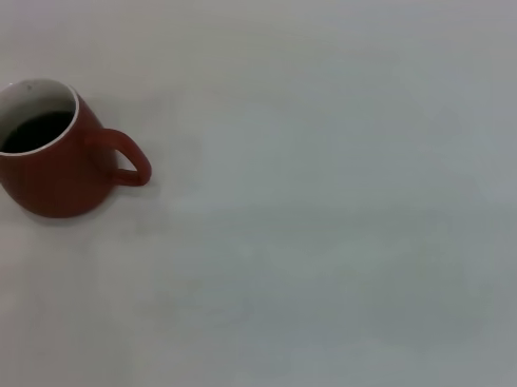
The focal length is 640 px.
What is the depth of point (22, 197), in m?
0.544
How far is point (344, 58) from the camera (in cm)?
66.5
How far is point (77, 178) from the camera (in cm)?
53.5
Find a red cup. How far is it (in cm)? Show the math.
Position in the image: (61, 178)
Endpoints: (18, 201), (93, 113)
Size in the image = √((93 − 18)² + (201 − 113)²) = 116 px
Real size ≈ 9.9 cm
Depth = focal length × real size ÷ size in the image = 640 × 9.9 ÷ 116 = 54.6 cm
